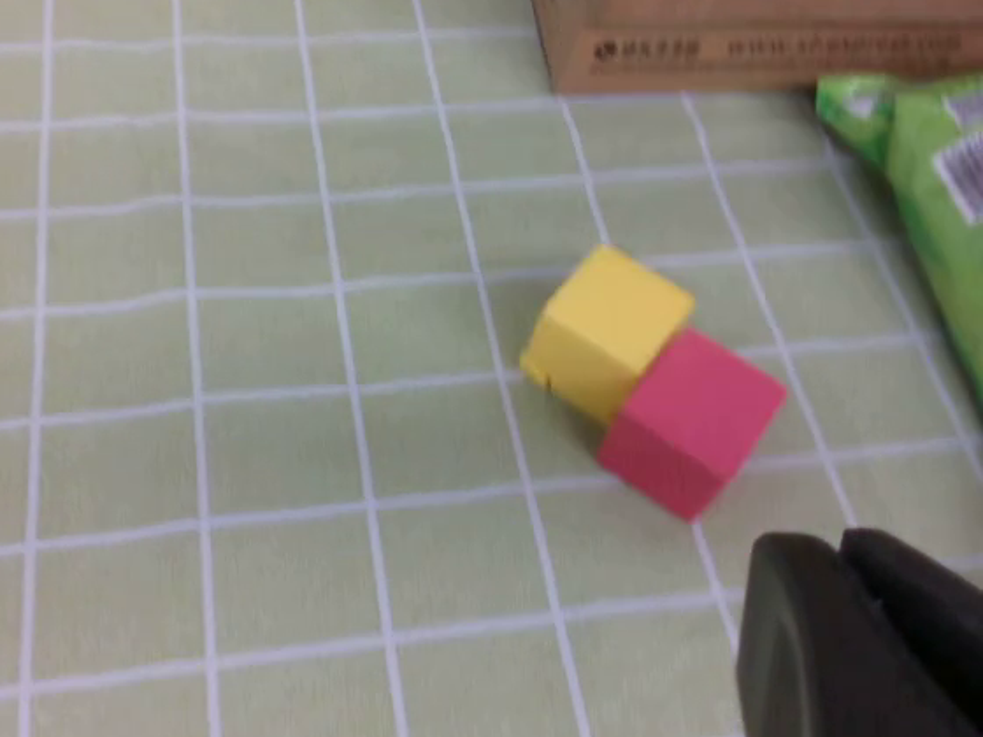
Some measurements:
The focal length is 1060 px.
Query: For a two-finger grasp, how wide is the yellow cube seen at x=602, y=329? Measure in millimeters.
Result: That'd be about 49 millimeters.
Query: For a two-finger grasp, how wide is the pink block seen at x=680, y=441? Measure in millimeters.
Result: That'd be about 36 millimeters.
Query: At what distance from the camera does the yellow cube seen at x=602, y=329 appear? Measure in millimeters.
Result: Approximately 316 millimeters.
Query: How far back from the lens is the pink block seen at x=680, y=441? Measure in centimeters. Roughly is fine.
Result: Maybe 30 centimeters.
